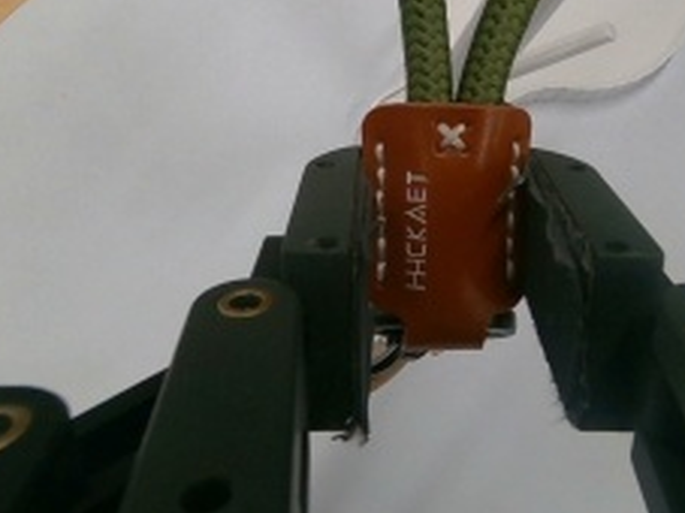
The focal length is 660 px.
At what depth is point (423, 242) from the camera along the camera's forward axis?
0.094m

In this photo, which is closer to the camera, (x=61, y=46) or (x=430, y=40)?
(x=430, y=40)

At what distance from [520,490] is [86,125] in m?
0.257

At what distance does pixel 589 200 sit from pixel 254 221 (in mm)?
231

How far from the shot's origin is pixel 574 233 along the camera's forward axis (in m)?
0.078

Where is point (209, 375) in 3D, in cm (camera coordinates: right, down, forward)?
(-1.2, 1.1, 6.5)

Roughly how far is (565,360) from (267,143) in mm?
247

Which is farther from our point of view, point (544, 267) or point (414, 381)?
point (414, 381)

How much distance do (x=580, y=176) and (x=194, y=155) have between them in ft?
0.783

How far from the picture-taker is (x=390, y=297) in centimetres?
9.7

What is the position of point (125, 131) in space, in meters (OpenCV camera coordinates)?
(-0.097, -0.057, 0.303)

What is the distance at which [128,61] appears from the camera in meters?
0.308

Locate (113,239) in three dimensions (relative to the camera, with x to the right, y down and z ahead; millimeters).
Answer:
(-99, -8, 295)

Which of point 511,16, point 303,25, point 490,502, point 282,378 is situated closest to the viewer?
point 282,378

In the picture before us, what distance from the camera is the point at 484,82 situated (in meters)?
0.090

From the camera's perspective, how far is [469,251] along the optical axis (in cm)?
9.3

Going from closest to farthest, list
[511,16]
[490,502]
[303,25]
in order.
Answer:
[511,16] < [490,502] < [303,25]

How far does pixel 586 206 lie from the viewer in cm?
8.3

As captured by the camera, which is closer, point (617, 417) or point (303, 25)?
point (617, 417)

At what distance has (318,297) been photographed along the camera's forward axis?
7.7cm

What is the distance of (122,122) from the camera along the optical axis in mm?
304

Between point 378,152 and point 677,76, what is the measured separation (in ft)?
1.068

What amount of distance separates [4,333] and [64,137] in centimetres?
8.7
